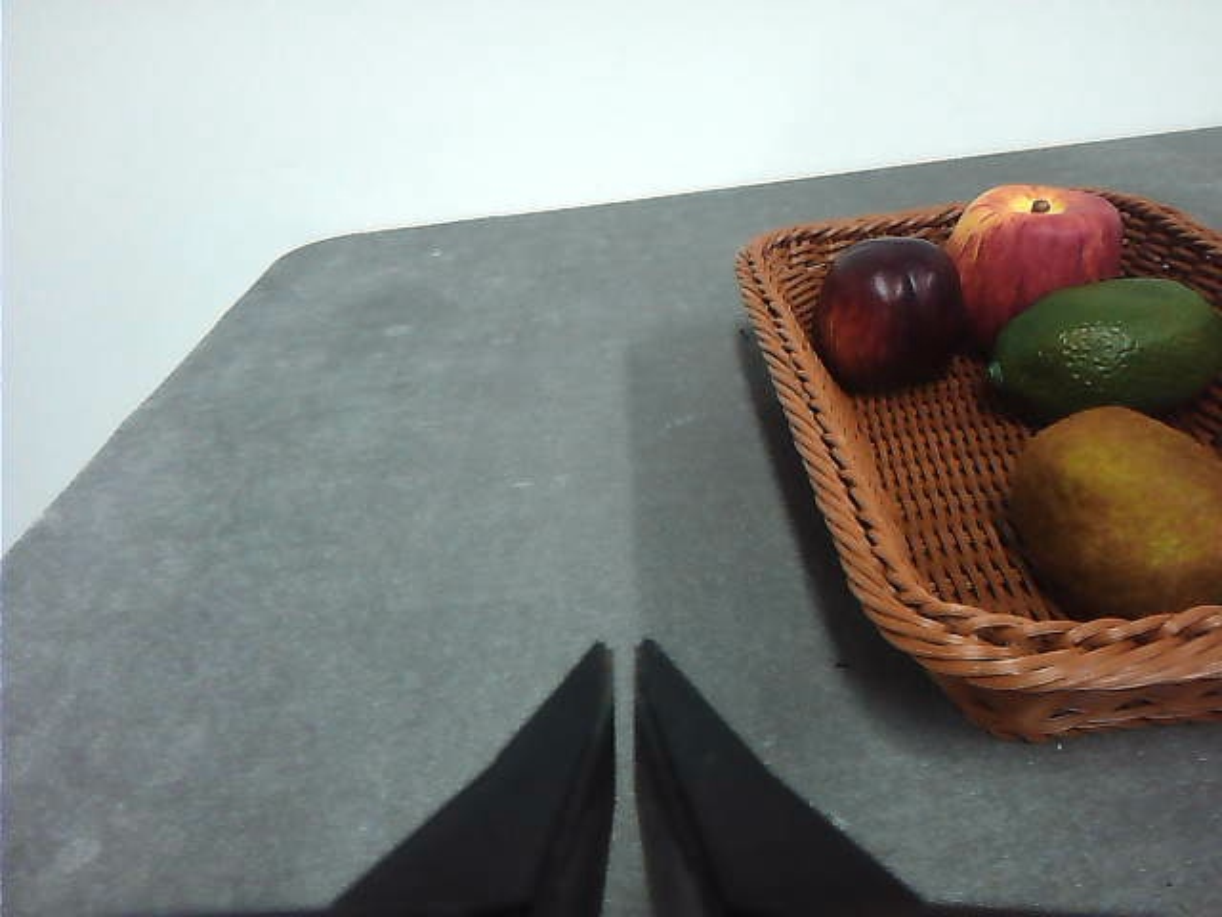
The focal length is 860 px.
distance from the red fruit at pixel (888,316) to the wicker basket at pixel (905,467) = 6.4 centimetres
viewer distance to the wicker basket at pixel (905,467) = 33.7 centimetres
the red fruit at pixel (888,316) physical width = 6.1 centimetres
